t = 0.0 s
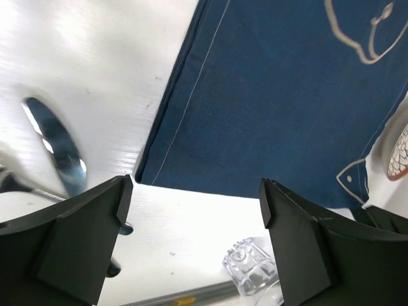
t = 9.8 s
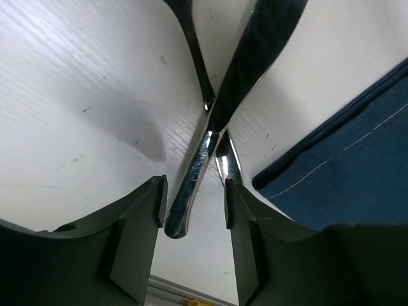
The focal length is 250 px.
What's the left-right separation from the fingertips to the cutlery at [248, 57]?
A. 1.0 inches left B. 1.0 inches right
B
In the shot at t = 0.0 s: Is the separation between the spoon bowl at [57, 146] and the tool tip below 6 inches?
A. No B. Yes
B
